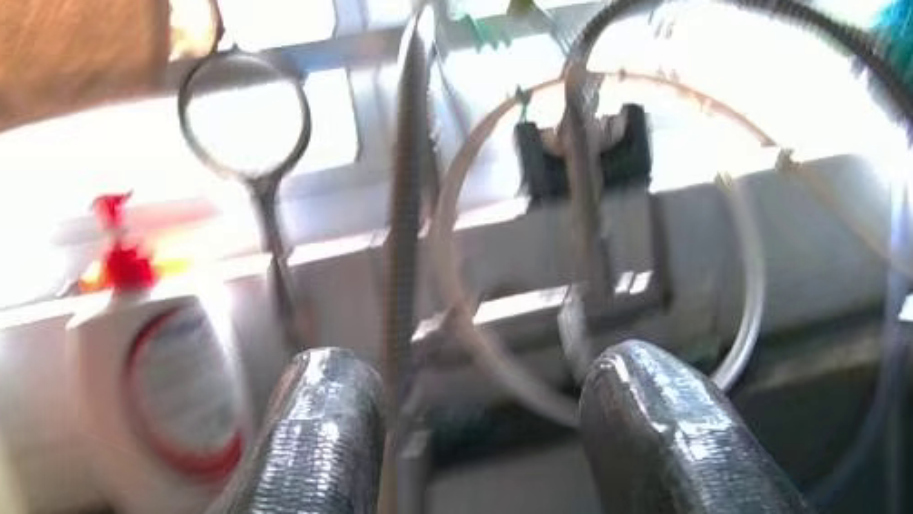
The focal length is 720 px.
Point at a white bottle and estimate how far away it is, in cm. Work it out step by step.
Position in the image: (162, 391)
Edges: (72, 379), (235, 342)
Apparent span = sqrt((235 - 72)^2 + (379 - 342)^2) = 167 px
Real span ≈ 9.0 cm
Depth = focal length * real span / apparent span = 720 * 9.0 / 167 = 38.8 cm
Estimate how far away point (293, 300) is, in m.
0.45
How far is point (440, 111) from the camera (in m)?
0.42
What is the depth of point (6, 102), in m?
0.39
